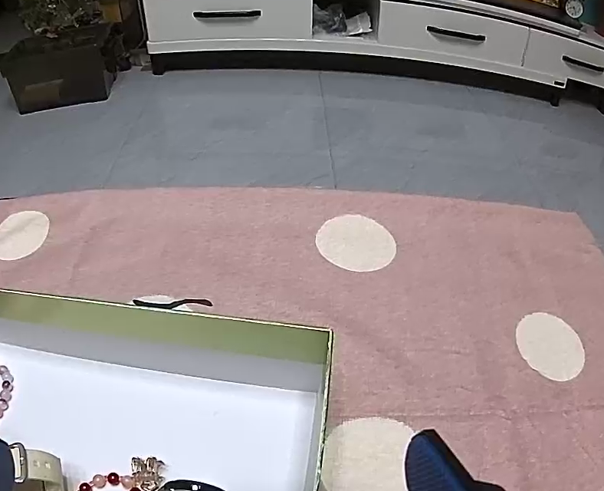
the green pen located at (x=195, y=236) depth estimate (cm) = Green pen not visible
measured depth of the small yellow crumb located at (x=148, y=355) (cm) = Small yellow crumb not found
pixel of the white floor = (x=142, y=406)
